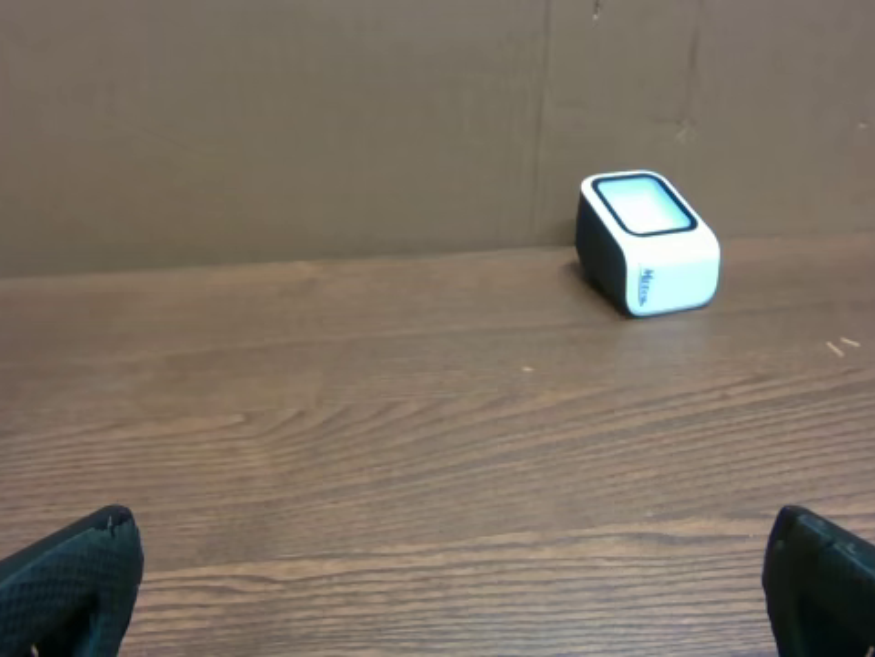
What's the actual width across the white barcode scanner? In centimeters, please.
12.1 centimeters
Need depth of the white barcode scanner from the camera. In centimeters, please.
48.0 centimeters
